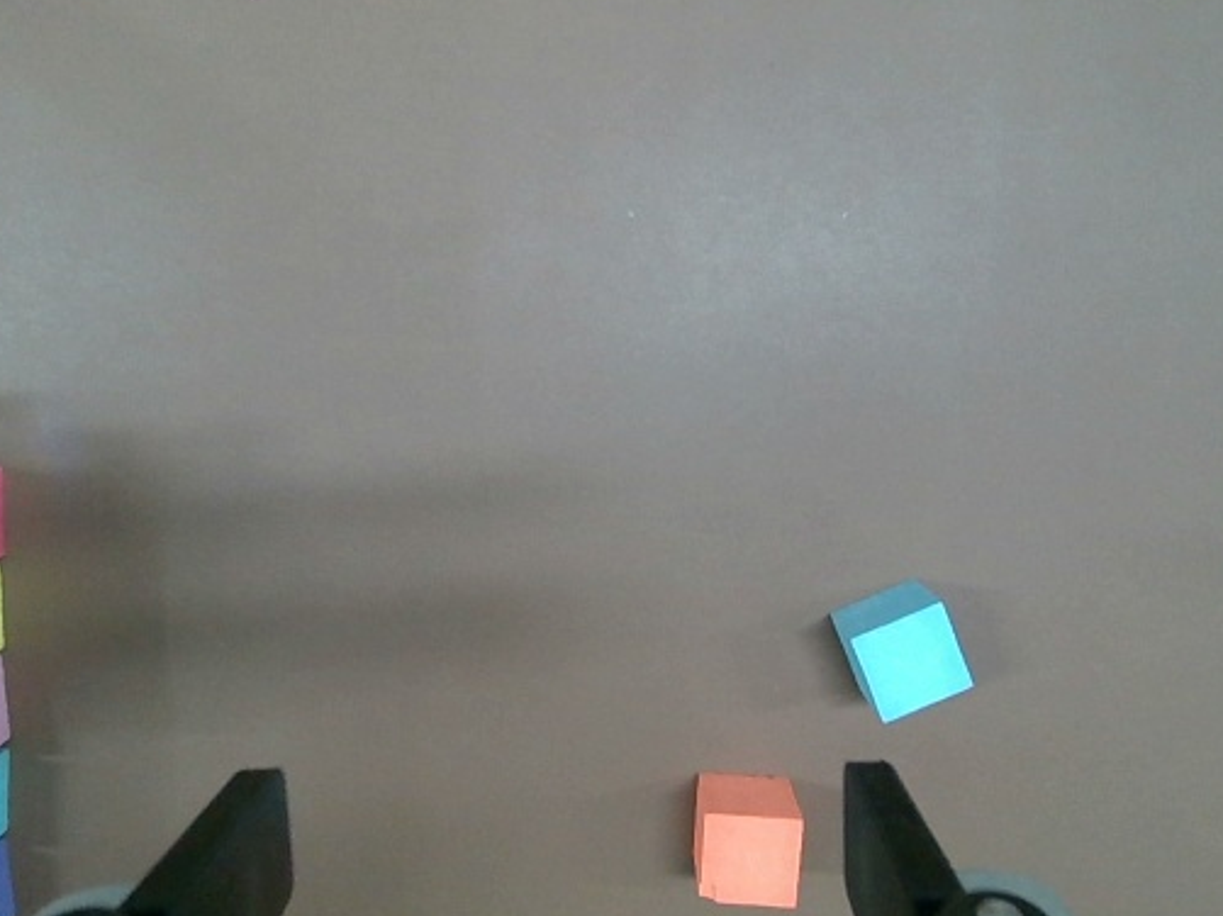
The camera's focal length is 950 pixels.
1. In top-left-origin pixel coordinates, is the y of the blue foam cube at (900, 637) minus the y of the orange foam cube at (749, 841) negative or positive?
negative
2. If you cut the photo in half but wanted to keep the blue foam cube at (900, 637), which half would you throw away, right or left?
left
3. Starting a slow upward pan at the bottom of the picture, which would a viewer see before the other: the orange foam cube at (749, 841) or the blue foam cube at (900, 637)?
the orange foam cube
